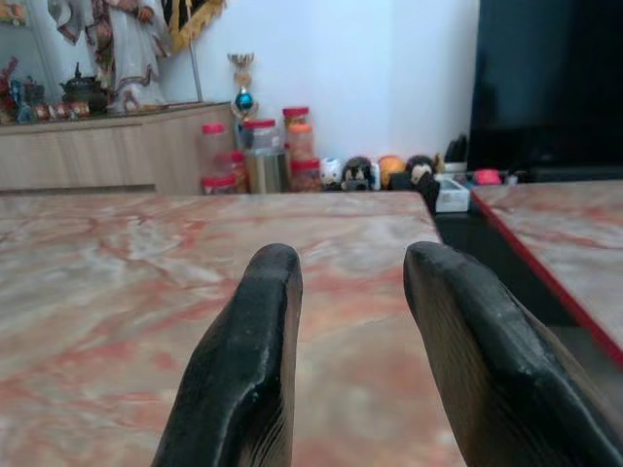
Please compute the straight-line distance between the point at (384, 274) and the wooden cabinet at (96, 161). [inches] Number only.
33.9
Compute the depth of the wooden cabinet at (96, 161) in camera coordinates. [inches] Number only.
39.1
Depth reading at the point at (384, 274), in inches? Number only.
17.8
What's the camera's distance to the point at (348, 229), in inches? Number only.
23.7
